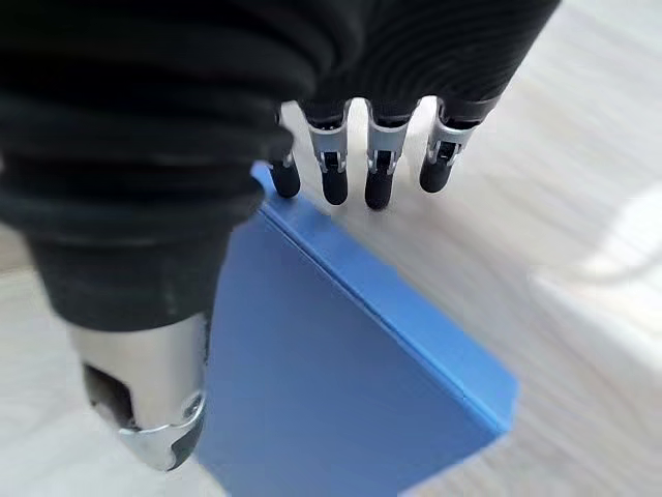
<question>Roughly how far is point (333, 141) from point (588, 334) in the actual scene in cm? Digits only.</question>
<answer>18.1</answer>
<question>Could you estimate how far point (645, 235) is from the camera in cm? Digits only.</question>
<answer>16.1</answer>
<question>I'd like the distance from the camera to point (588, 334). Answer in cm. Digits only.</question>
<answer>18.6</answer>
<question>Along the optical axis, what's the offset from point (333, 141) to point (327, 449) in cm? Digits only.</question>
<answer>3.7</answer>
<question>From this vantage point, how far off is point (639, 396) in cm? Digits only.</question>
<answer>18.2</answer>
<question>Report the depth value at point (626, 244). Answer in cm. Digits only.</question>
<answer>16.6</answer>
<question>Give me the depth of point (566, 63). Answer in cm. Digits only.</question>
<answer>15.6</answer>
